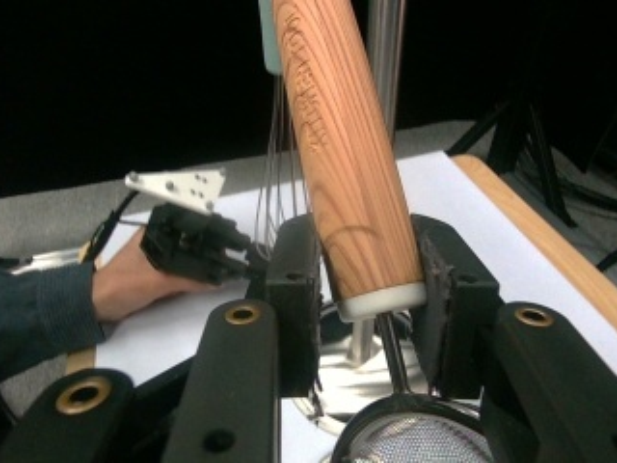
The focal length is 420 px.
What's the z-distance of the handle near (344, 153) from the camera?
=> 9.8 centimeters
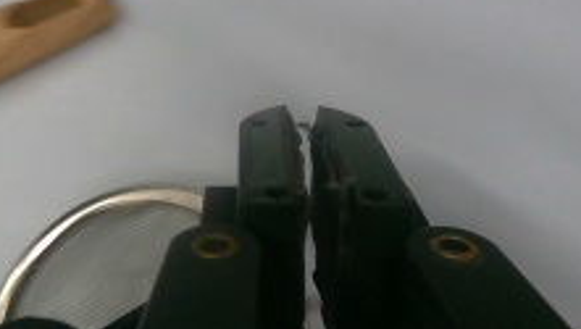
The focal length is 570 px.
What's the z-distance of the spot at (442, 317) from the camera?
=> 6.5 centimeters
